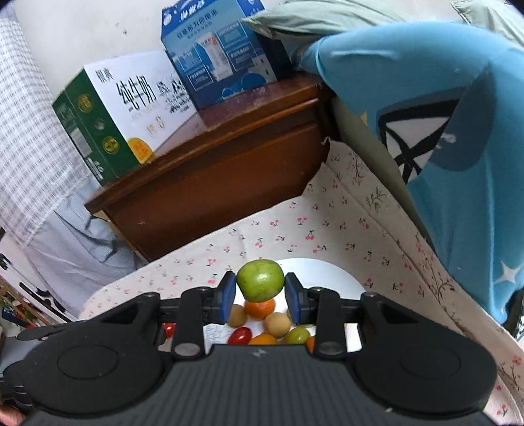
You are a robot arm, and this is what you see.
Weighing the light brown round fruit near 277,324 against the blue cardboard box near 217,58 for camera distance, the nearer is the light brown round fruit.
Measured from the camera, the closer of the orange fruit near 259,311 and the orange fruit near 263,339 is the orange fruit near 263,339.
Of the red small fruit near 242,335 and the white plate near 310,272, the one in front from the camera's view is the red small fruit.
